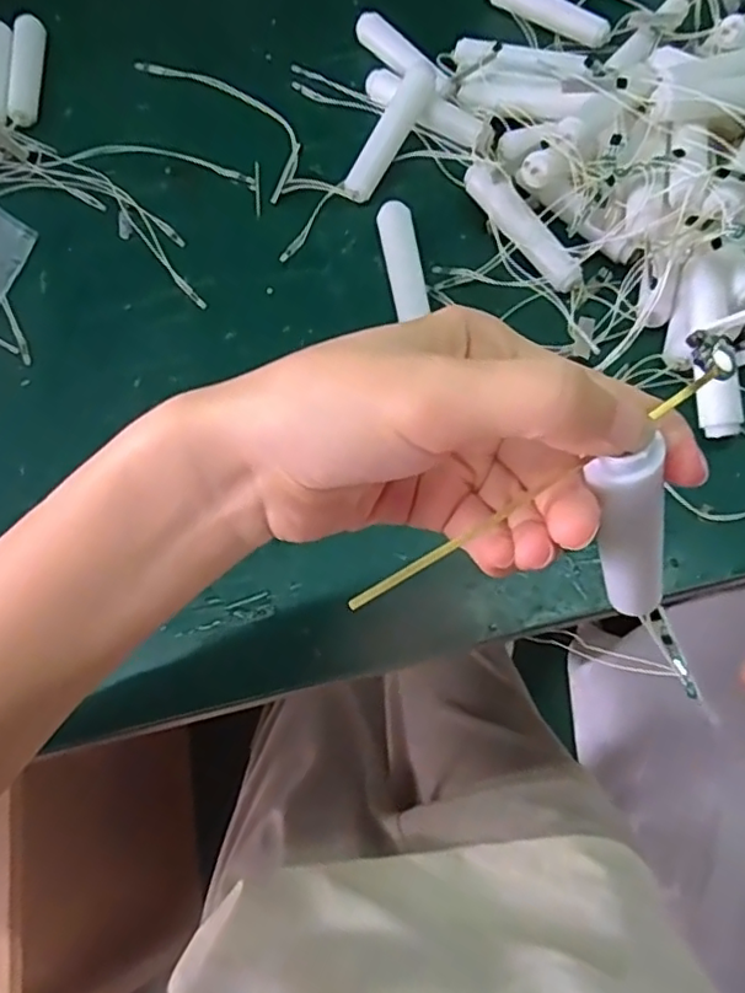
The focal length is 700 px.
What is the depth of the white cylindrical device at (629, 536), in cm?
19.7
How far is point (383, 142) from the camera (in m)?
0.410
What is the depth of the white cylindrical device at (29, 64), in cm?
46.5
